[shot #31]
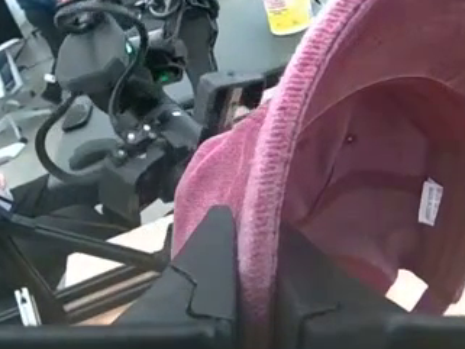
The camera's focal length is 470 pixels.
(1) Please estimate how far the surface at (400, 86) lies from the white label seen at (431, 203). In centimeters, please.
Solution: 4.6 centimetres
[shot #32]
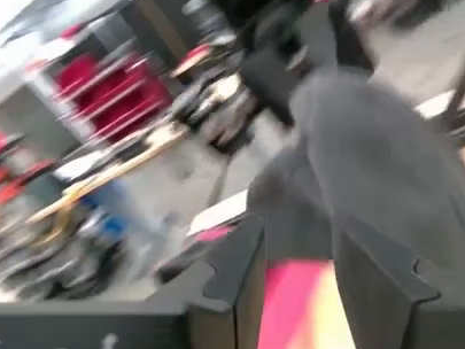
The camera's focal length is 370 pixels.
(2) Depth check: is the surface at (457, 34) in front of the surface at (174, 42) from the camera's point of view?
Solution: Yes
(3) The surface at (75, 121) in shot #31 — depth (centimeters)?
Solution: 129.4 centimetres
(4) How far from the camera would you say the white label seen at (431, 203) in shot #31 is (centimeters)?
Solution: 17.5 centimetres
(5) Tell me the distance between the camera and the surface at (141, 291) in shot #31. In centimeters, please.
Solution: 77.5 centimetres
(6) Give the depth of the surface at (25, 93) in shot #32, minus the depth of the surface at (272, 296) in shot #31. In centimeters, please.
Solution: 465.4 centimetres
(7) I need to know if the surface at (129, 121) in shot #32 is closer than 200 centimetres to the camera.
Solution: No
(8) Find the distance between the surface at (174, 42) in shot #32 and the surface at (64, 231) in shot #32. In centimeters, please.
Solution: 280.8 centimetres
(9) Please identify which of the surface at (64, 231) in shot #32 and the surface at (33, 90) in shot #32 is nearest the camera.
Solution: The surface at (64, 231) in shot #32
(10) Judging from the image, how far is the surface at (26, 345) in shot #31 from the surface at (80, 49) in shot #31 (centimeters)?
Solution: 38.6 centimetres
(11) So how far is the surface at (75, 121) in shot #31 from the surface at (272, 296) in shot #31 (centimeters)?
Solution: 130.8 centimetres
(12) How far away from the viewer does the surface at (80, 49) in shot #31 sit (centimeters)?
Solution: 38.3 centimetres
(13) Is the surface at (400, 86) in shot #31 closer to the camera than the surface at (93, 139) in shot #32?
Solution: Yes
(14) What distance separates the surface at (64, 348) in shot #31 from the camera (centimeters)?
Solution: 3.4 centimetres
